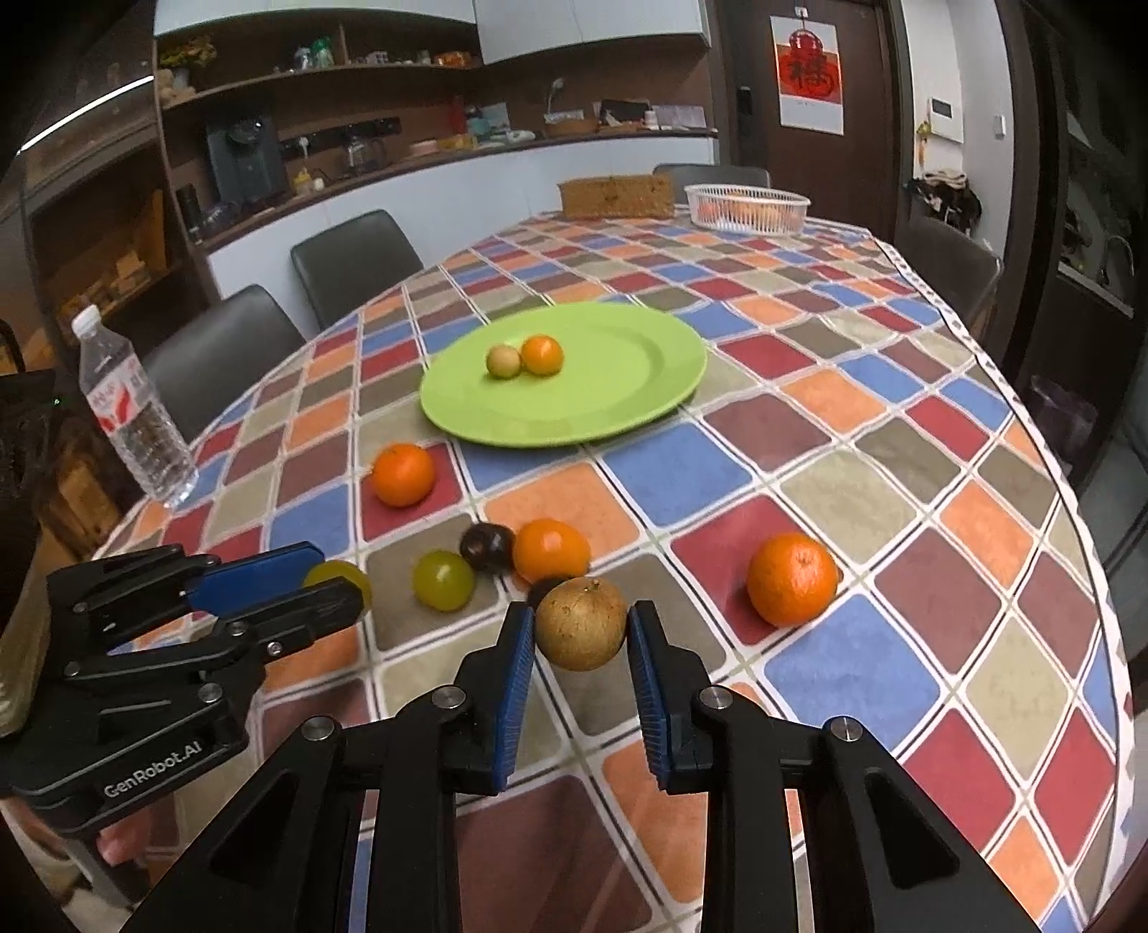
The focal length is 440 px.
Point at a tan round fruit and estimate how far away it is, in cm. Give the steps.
Position in the image: (580, 620)
Edges: (578, 671), (582, 577)
Size in the image = √((582 - 578)² + (671 - 577)²) = 94 px
True size ≈ 2.6 cm
Distance = focal length × true size / size in the image = 440 × 2.6 / 94 = 12.2 cm
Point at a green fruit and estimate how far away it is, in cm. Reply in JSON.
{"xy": [444, 578], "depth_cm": 19.0}
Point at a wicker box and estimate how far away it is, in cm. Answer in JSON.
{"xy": [619, 196], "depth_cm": 82.5}
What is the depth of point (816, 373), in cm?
31.5
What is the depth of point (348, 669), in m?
0.182
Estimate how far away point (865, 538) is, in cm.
20.0
